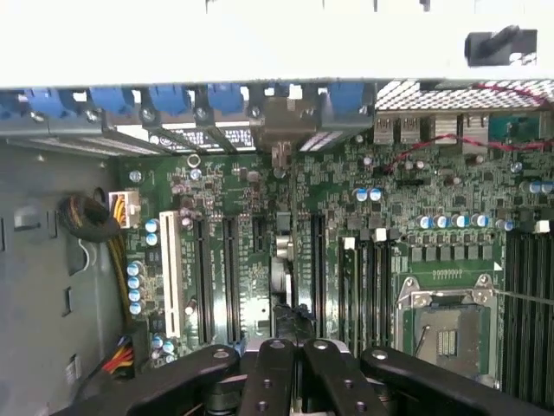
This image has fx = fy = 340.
camera-to-point at (193, 329) distance (inches) = 10
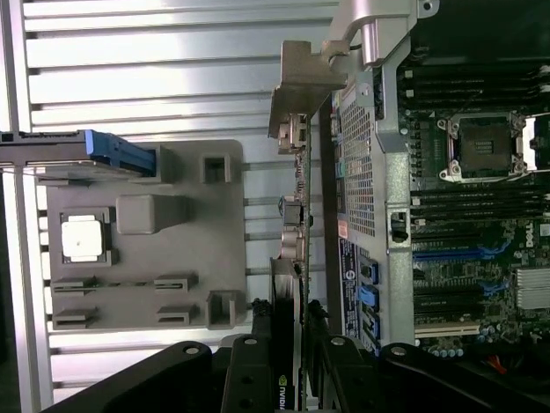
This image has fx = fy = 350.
camera-to-point at (155, 81) distance (inches) = 15
